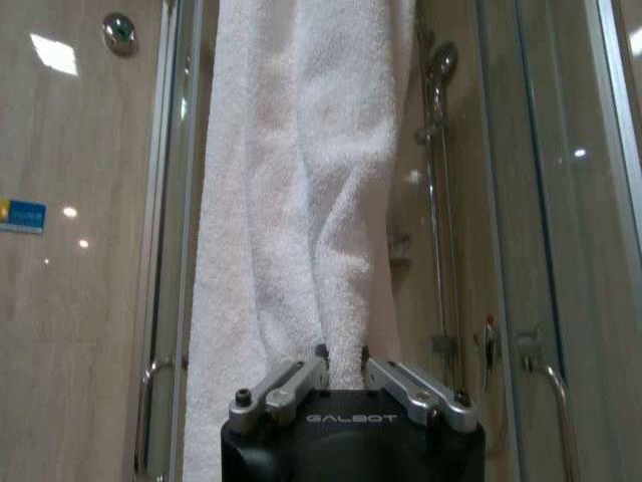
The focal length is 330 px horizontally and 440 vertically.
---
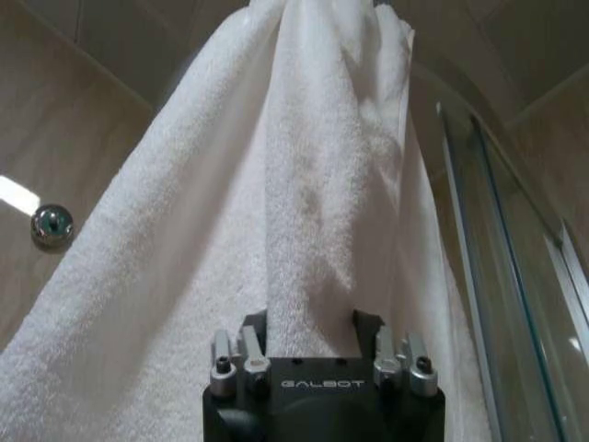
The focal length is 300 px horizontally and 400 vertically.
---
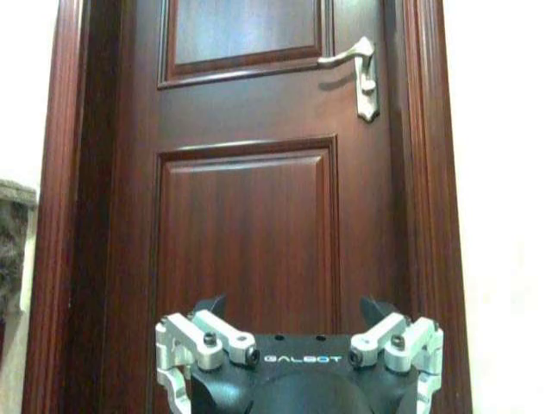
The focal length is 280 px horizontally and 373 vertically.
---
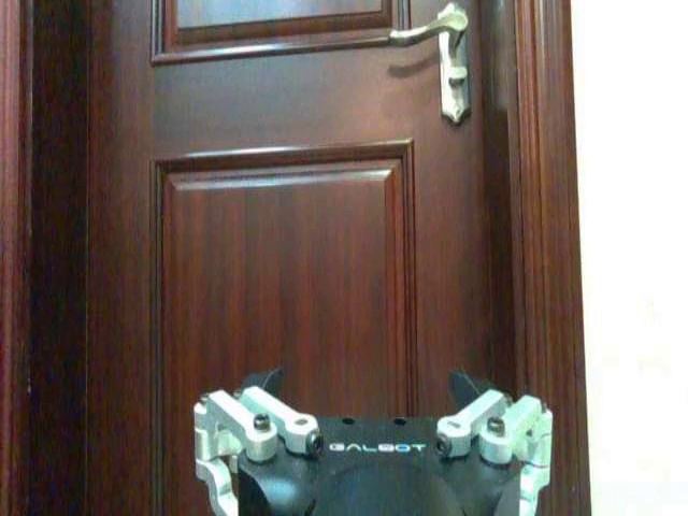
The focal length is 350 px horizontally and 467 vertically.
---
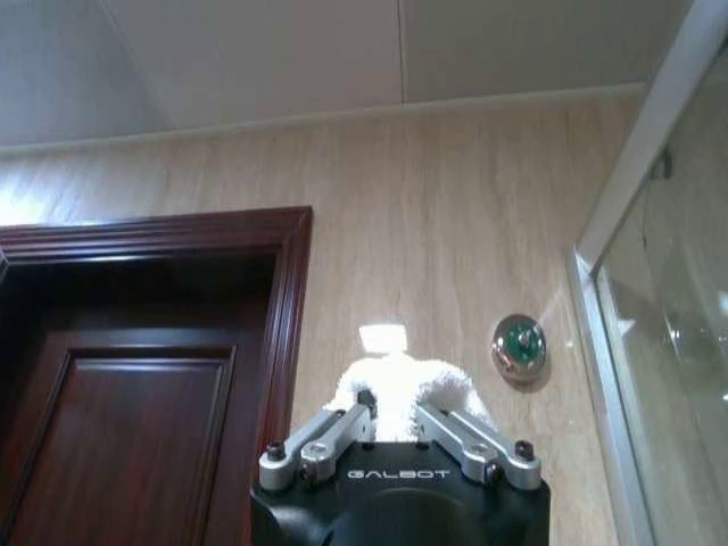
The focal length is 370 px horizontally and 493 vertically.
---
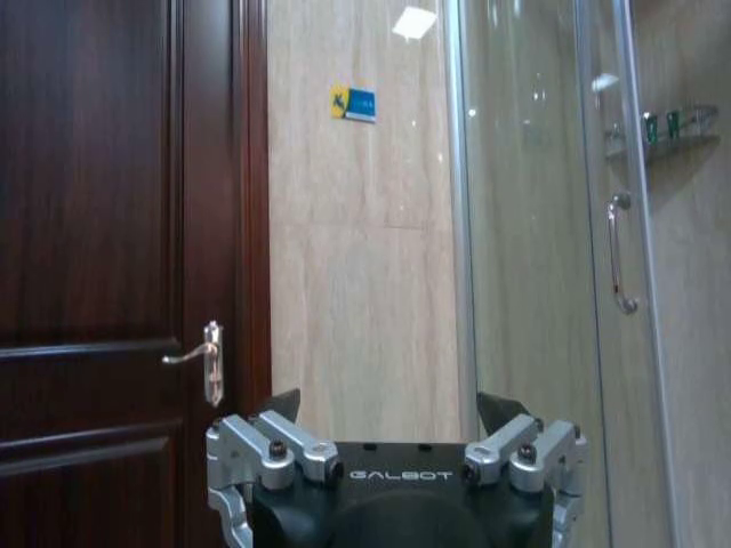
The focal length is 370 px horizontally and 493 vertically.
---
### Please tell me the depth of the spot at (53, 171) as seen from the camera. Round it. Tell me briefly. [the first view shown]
Its depth is about 90 centimetres.

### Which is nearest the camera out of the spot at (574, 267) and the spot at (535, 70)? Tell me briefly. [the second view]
That's the spot at (574, 267).

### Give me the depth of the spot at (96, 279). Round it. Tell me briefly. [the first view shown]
Roughly 91 centimetres.

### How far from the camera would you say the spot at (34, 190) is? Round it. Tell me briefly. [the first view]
Estimated at 87 centimetres.

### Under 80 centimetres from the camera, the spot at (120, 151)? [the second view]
No.

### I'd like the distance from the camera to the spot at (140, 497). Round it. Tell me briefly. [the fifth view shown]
75 centimetres or so.

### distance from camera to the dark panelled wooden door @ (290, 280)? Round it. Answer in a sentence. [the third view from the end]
The camera is 60 centimetres from the dark panelled wooden door @ (290, 280).

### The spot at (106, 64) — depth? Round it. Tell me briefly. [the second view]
106 centimetres or so.

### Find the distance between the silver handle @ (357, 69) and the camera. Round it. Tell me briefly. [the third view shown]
It's about 64 centimetres away.

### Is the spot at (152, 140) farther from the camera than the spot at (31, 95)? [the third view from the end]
Yes.

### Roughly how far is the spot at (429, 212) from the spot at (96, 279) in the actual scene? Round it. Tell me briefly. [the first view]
It comes to 108 centimetres.

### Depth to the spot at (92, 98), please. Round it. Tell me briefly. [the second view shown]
102 centimetres, roughly.

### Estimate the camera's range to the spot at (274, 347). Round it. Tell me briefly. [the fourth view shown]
I'd say 60 centimetres.

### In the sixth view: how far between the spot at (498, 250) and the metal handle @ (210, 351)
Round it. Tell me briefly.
Somewhere around 74 centimetres.

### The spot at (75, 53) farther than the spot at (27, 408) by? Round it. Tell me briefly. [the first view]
The spot at (75, 53) is farther by 16 centimetres.

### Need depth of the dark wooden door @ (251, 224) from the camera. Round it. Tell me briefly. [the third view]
That's 67 centimetres.

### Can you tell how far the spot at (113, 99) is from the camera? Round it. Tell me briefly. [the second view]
107 centimetres or so.

